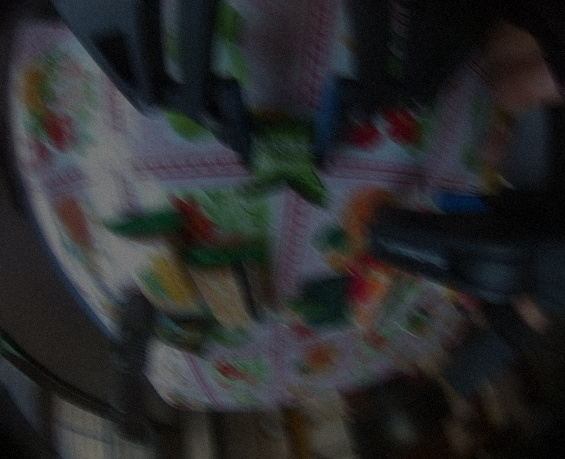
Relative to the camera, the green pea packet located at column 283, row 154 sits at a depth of 0.10 m.
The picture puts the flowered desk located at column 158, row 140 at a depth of 0.11 m.
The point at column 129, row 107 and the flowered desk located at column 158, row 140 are 0.03 m apart.
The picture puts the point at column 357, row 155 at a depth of 0.14 m.
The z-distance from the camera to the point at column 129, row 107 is 0.09 m.
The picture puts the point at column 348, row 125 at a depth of 0.08 m.
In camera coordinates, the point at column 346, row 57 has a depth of 0.10 m.
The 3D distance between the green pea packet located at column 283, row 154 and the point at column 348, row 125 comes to 0.03 m.
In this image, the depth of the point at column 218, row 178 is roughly 0.13 m.
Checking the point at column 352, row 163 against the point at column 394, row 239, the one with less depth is the point at column 394, row 239.
